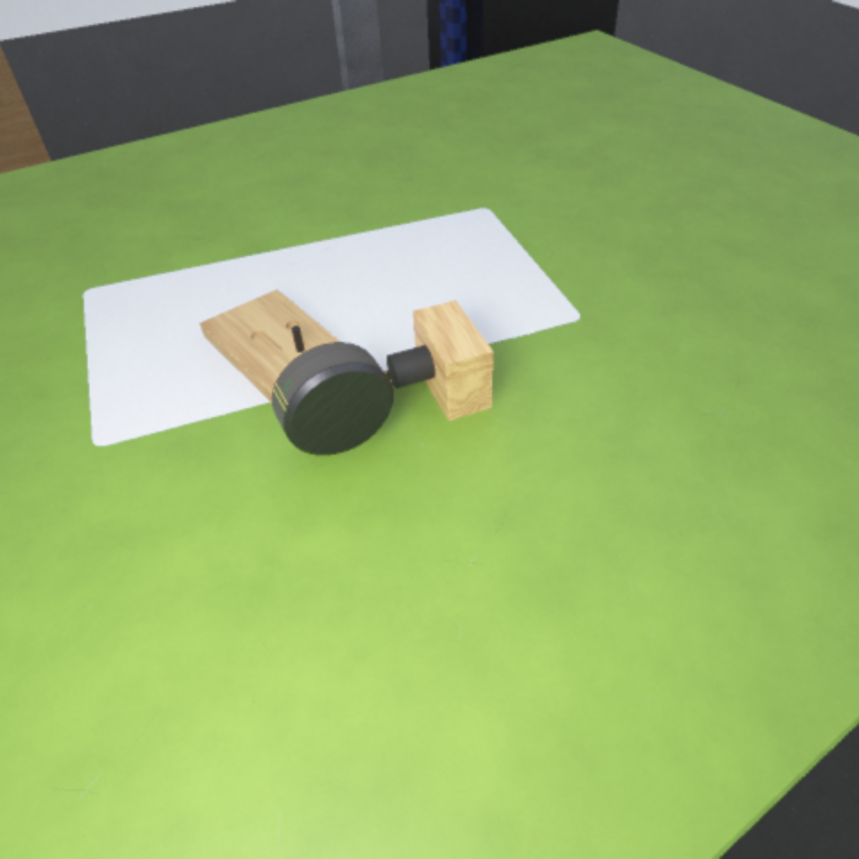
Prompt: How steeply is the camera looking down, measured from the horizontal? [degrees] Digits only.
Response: 46

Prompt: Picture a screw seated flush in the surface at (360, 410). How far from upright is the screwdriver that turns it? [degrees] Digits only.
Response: 90

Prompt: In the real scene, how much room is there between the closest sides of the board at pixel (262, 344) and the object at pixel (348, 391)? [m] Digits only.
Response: 0.043

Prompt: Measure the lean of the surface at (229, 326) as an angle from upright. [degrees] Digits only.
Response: 90

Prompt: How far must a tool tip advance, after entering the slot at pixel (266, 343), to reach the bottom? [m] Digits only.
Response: 0.005

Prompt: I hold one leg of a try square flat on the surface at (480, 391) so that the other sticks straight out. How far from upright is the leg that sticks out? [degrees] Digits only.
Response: 90

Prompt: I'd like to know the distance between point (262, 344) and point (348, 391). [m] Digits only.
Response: 0.159

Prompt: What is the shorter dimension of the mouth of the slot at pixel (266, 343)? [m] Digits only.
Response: 0.013

